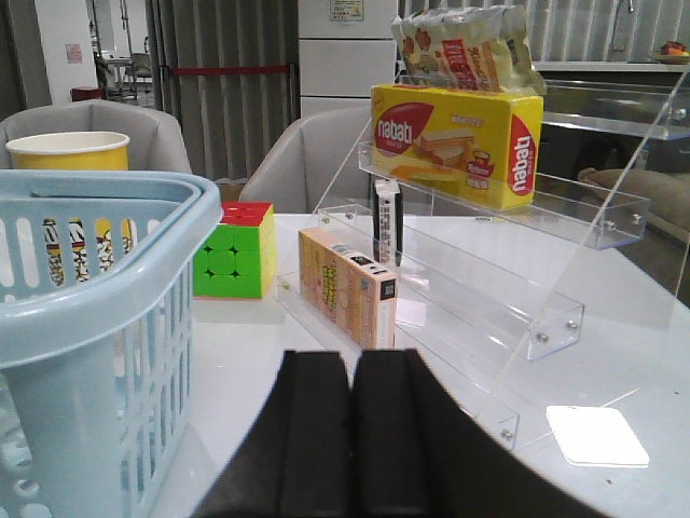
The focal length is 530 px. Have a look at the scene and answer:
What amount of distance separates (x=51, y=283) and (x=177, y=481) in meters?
0.176

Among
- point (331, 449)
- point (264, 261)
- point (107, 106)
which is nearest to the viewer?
point (331, 449)

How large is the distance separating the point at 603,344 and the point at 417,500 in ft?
1.715

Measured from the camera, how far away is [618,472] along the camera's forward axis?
37.1 centimetres

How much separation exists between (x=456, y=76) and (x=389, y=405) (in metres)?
0.469

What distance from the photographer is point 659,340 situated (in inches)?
21.29

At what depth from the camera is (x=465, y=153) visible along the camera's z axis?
464mm

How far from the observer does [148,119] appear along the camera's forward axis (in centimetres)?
106.0

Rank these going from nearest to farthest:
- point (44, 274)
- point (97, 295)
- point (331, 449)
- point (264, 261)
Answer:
point (331, 449)
point (97, 295)
point (44, 274)
point (264, 261)

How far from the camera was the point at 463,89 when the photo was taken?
51.3 centimetres

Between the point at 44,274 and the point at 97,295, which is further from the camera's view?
the point at 44,274

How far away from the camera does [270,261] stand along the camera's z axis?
639 mm

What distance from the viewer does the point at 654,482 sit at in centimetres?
36.2

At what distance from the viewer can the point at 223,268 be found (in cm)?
59.8

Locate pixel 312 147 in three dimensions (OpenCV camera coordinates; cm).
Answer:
(-6.1, -20.4, 109.5)

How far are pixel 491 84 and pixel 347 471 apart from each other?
0.460m

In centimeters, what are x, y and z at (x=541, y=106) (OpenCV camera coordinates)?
(16.0, -11.2, 42.7)

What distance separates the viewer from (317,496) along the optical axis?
73mm

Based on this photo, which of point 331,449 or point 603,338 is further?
point 603,338

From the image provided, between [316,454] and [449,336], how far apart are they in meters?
0.478

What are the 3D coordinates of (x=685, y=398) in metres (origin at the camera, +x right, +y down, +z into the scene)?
(0.289, 0.128, 0.450)

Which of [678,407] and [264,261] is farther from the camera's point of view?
[264,261]

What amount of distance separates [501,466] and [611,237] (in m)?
0.348
